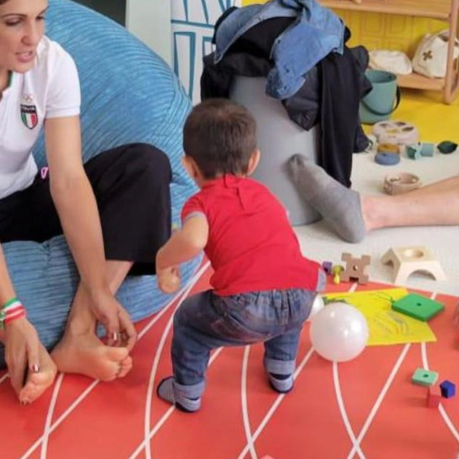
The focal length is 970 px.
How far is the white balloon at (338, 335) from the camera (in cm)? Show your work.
Edge pixels: (338, 301), (338, 362)
True size ~ 11.4 cm
Size in the image = 362 - 301 = 61 px
Depth = focal length * true size / size in the image = 970 * 11.4 / 61 = 181.3 cm
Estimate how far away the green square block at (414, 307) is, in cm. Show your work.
Edge pixels: (394, 300), (436, 316)
True size ~ 9.3 cm
Size in the image = sqrt((436 - 394)**2 + (316 - 300)**2) = 45 px
Depth = focal length * true size / size in the image = 970 * 9.3 / 45 = 200.5 cm
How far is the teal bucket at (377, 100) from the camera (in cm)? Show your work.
Edge pixels: (374, 69), (374, 124)
True size ~ 17.5 cm
Size in the image = 124 - 69 = 55 px
Depth = focal length * true size / size in the image = 970 * 17.5 / 55 = 308.6 cm
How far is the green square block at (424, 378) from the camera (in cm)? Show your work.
Edge pixels: (410, 377), (438, 377)
True size ~ 5.0 cm
Size in the image = 438 - 410 = 28 px
Depth = focal length * true size / size in the image = 970 * 5.0 / 28 = 173.2 cm
